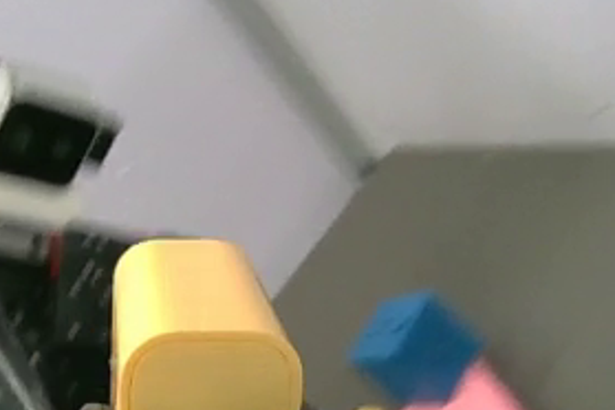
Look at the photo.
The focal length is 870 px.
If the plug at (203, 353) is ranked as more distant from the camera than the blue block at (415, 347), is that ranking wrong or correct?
Wrong
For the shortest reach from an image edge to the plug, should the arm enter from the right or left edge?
Left
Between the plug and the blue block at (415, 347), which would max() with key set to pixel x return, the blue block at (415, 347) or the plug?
The blue block
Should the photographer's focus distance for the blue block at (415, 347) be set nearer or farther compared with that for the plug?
Farther
